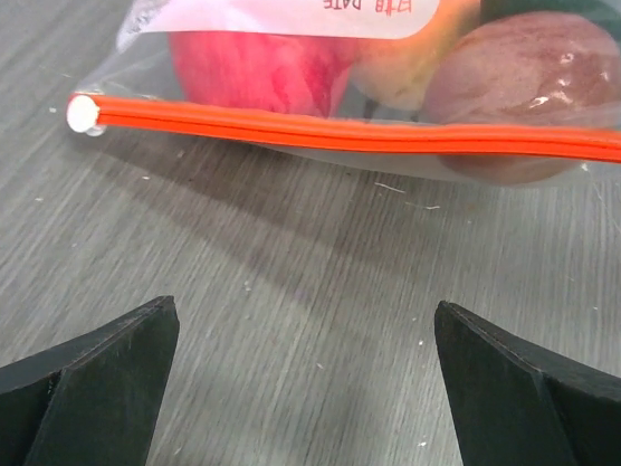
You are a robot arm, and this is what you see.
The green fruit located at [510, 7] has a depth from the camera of 14.5 centimetres.
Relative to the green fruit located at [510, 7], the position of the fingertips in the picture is lower.
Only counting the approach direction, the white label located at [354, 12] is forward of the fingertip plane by 7.2 centimetres.
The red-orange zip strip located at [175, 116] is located 8.9 centimetres from the end effector's fingertips.
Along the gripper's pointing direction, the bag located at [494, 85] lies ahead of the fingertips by 5.0 centimetres.
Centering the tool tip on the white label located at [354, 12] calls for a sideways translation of 1.6 centimetres to the right.
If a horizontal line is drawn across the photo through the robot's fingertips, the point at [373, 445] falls below it.
